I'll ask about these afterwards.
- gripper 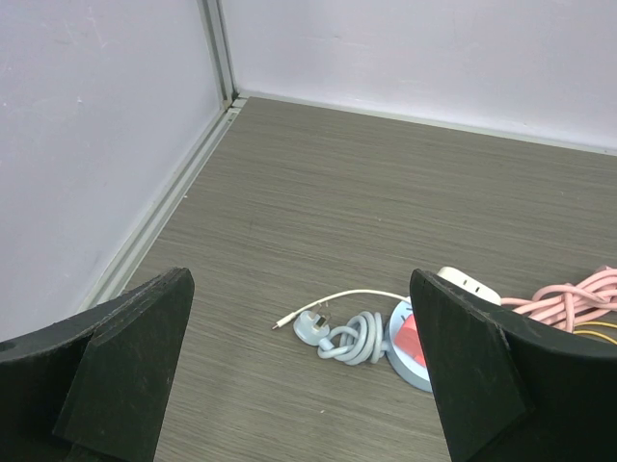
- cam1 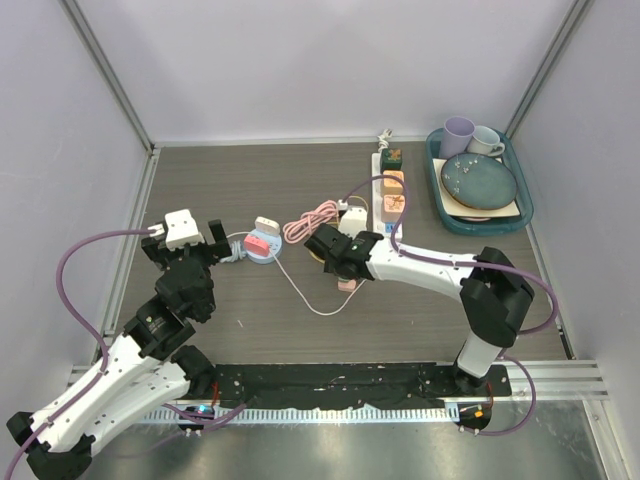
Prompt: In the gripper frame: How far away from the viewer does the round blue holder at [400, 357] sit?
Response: 36.9 cm

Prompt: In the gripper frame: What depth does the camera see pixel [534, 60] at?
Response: 54.8 cm

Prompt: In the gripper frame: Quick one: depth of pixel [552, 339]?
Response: 7.8 cm

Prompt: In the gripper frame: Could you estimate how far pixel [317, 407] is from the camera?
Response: 37.2 cm

